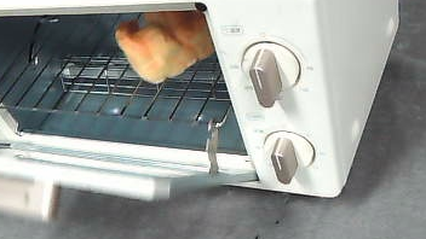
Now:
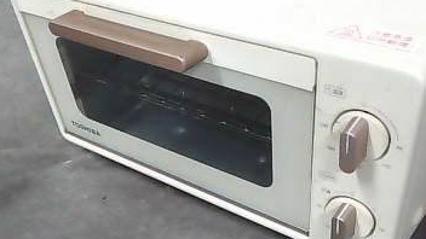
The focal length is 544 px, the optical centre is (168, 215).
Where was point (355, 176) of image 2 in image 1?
[278, 109]
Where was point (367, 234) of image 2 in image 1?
[310, 162]
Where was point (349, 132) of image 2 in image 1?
[256, 66]
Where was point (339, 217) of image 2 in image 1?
[277, 154]
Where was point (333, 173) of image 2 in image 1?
[258, 111]
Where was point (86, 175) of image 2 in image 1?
hidden
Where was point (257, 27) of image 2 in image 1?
out of view
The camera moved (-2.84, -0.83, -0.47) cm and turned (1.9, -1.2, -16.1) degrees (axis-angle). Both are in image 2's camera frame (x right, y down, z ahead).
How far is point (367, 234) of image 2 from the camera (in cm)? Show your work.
Same point in image 1: (310, 162)
Lens distortion: small
Without the rotation = (310, 162) rotated by (-1.9, 1.2, 16.1) degrees = (329, 223)
Parallax in x = 329 - 367 = -38 px
Pixels from centre = 329 - 168 = 161 px
Depth = (focal length × move right - pixels from centre × move ahead) / parallax = (544 × (-2.84) - 161 × (-0.47)) / (-38) = (-1544.96 - (-75.67)) / (-38) = -1469.29 / (-38) = 38.7 cm
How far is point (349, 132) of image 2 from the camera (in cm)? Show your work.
Same point in image 1: (256, 66)
Lens distortion: small
Without the rotation = (256, 66) rotated by (-1.9, 1.2, 16.1) degrees = (302, 116)
Parallax in x = 302 - 349 = -47 px
Pixels from centre = 302 - 168 = 134 px
Depth = (focal length × move right - pixels from centre × move ahead) / parallax = (544 × (-2.84) - 134 × (-0.47)) / (-47) = (-1544.96 - (-62.98)) / (-47) = -1481.98 / (-47) = 31.5 cm
